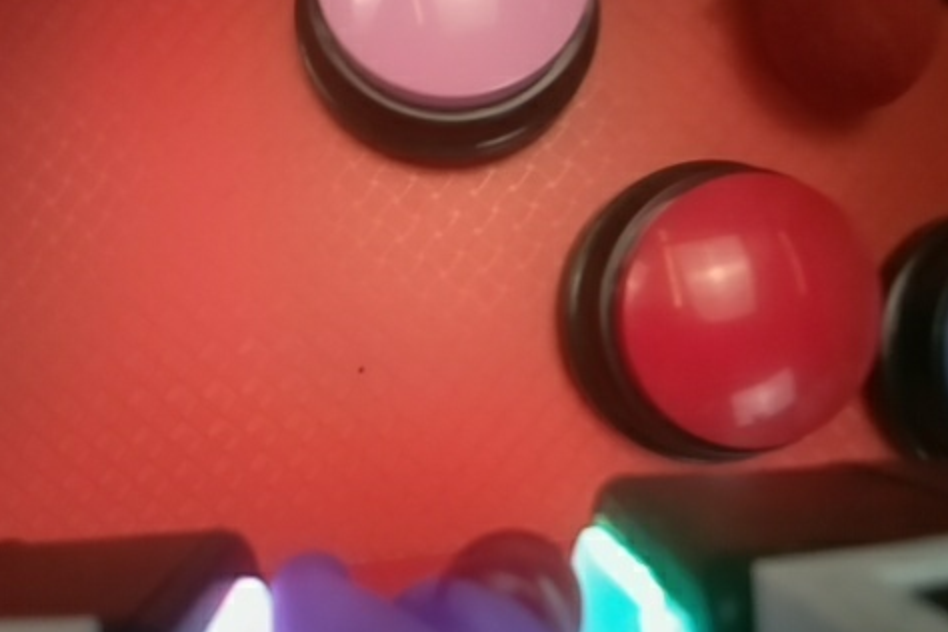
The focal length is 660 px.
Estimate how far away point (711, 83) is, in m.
0.197
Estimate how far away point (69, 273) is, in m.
0.191
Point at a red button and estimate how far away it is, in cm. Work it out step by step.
Pixel: (745, 297)
Edges: (677, 197), (815, 427)
Size in pixels = sqrt((815 - 677)^2 + (427 - 197)^2) = 268 px
True size ≈ 7.1 cm
Depth = focal length * true size / size in pixels = 660 * 7.1 / 268 = 17.5 cm
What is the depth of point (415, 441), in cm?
19.4
